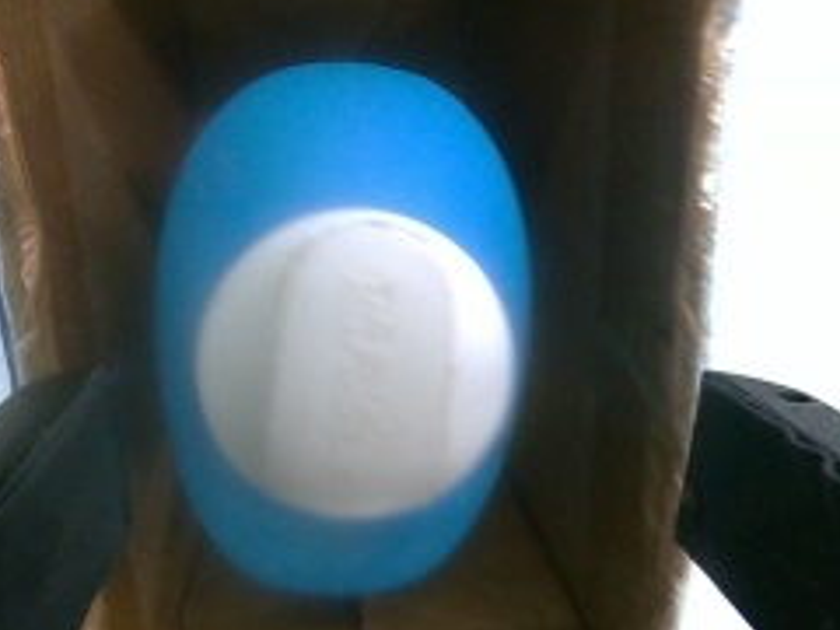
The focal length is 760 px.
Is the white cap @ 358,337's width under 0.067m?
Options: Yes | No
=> Yes
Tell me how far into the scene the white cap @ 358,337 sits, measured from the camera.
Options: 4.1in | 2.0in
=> 4.1in
